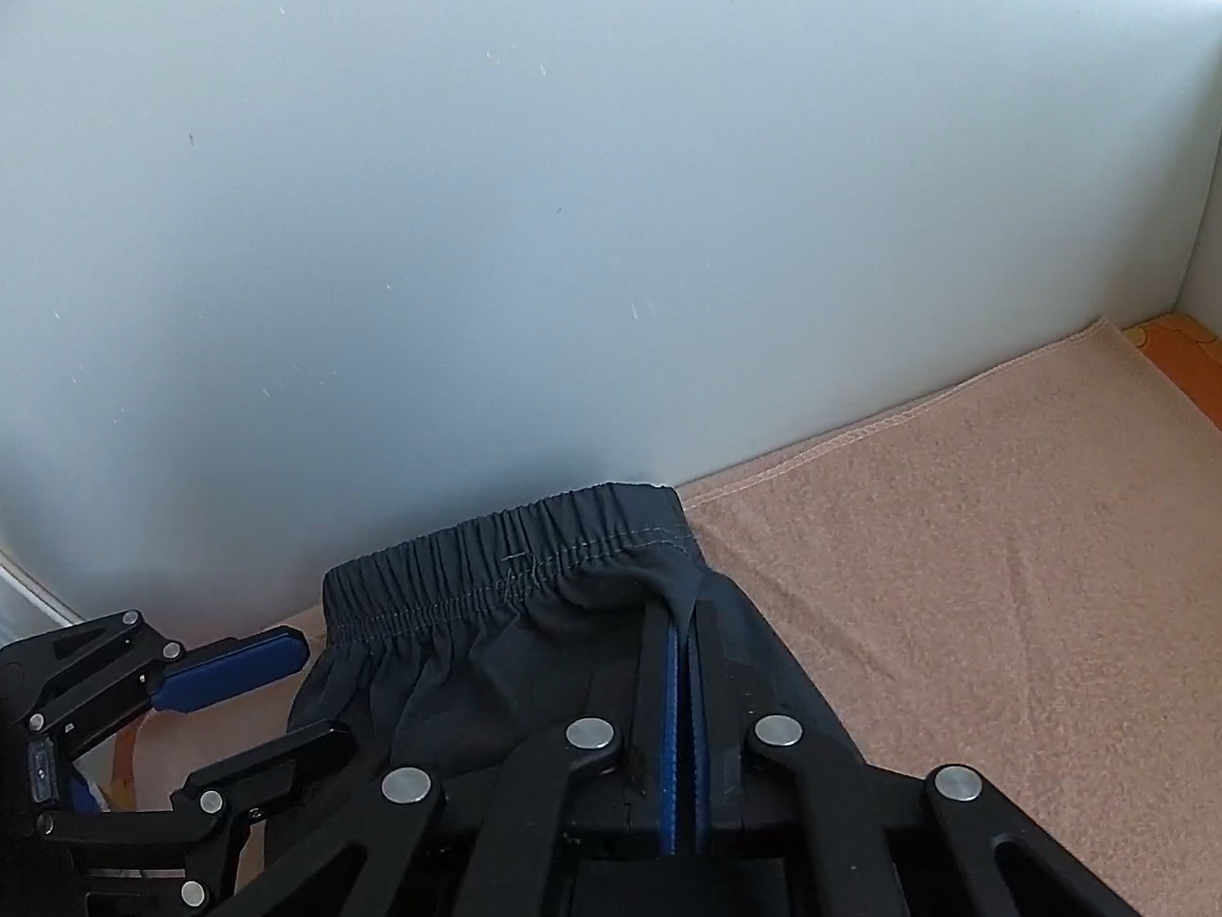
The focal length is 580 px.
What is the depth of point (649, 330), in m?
0.191
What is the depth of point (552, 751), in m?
0.074
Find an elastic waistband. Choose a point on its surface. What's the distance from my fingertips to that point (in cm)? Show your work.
Where the fingertips would meet: at (670, 630), depth ≈ 12.9 cm
Elastic waistband: at (468, 569), depth ≈ 18.9 cm
Ahead = object depth − fingertip depth = 18.9 − 12.9 = 6.0 cm
Right of the fingertips ≈ -6.9 cm
Down from the fingertips ≈ -0.3 cm
Straight-line distance = √(ahead² + right² + down²) = √(6.0² + (-6.9)² + (-0.3)²) = 9.1 cm
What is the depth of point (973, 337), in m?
0.240
